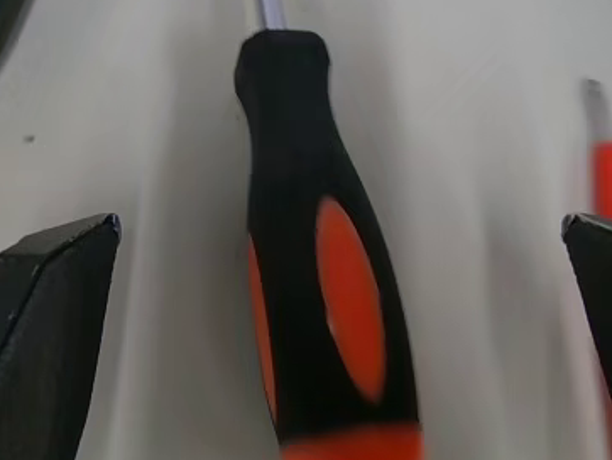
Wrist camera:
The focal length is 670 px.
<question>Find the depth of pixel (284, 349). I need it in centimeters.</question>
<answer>The depth is 10.0 cm.</answer>
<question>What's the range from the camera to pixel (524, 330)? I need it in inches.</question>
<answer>About 4.7 in.</answer>
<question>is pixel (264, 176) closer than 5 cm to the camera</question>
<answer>No.</answer>
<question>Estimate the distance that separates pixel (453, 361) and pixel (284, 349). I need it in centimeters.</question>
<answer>Roughly 3.3 cm.</answer>
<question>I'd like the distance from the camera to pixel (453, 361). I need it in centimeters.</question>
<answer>It's about 11.5 cm away.</answer>
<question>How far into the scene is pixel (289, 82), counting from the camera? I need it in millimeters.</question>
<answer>I'd say 120 mm.</answer>
